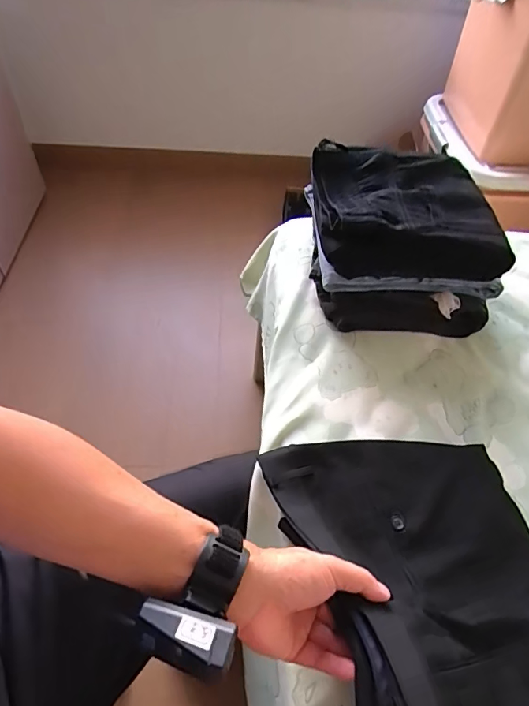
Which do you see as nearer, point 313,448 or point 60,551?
point 60,551

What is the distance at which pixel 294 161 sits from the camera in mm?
1923

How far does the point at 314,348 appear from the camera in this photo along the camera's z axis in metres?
0.66

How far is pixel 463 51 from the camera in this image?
4.734 feet

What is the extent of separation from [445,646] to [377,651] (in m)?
0.08

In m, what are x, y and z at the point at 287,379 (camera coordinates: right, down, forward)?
(0.032, 0.036, 0.637)

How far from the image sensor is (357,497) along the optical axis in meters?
0.51

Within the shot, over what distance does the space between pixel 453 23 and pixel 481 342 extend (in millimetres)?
1711

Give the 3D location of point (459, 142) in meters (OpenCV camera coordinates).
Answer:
(0.603, -0.651, 1.418)

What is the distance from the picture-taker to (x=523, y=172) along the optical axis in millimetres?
1322

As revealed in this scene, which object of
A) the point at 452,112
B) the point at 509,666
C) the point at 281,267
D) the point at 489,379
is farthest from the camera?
the point at 452,112

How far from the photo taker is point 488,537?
48.0cm

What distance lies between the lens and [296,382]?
62.6cm

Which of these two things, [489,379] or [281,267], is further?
[281,267]

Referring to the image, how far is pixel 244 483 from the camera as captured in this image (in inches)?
22.43

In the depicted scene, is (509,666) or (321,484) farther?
(321,484)

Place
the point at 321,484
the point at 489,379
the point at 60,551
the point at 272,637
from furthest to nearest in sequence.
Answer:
the point at 489,379, the point at 321,484, the point at 272,637, the point at 60,551

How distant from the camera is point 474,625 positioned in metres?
0.42

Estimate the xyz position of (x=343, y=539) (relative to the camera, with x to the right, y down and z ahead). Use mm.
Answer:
(84, 199, 485)

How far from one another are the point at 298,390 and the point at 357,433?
0.10 metres

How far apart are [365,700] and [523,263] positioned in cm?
73.1

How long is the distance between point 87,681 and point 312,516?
0.840ft

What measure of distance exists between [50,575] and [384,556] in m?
0.33
